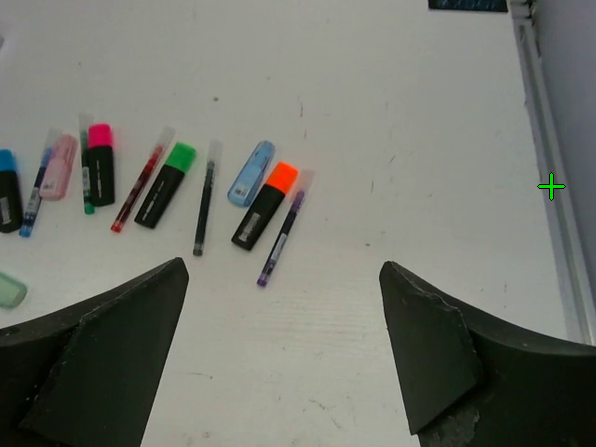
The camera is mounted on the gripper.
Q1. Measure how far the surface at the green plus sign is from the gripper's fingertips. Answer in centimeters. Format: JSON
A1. {"result_cm": 39.7}

